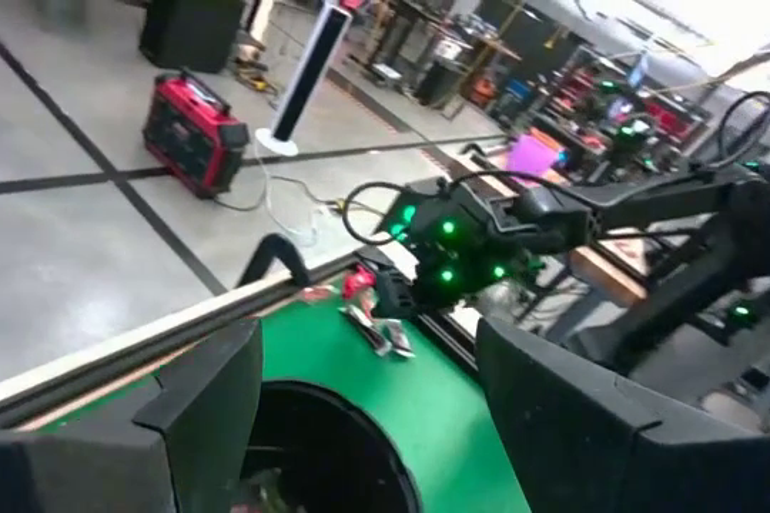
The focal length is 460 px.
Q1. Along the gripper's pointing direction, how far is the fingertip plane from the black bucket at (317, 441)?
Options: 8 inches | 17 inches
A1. 8 inches

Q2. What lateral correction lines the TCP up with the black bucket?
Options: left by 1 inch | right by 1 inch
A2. left by 1 inch

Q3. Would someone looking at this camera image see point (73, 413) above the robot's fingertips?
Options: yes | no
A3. no

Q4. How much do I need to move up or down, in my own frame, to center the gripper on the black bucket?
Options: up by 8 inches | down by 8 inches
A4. down by 8 inches

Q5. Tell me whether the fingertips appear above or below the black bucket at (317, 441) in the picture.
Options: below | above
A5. above

